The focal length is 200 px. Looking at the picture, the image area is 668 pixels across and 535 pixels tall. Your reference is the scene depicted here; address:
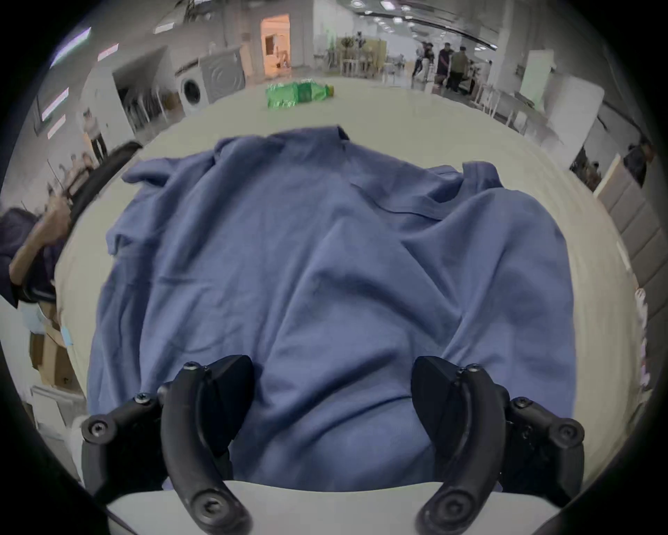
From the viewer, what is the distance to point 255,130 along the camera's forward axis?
229mm

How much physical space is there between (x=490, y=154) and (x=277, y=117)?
377mm

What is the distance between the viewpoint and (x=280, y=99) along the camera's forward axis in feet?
1.017

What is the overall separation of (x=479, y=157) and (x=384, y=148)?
0.179 metres

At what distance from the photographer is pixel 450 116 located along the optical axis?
331 millimetres

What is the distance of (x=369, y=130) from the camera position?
229mm

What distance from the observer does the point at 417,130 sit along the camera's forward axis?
249mm

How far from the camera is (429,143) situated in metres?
0.226

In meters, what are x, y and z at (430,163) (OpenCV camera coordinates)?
(0.113, -0.124, 0.195)

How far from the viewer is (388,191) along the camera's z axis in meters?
0.194

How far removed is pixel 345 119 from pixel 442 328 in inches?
12.01

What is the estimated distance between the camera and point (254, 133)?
225mm

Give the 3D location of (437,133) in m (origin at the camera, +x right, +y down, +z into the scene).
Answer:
(0.171, -0.223, 0.251)

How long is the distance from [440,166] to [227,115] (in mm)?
406

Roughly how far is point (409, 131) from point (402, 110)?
0.124 metres

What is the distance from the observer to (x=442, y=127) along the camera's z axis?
0.900ft

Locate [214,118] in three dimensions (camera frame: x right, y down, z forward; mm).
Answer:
(-255, -318, 289)
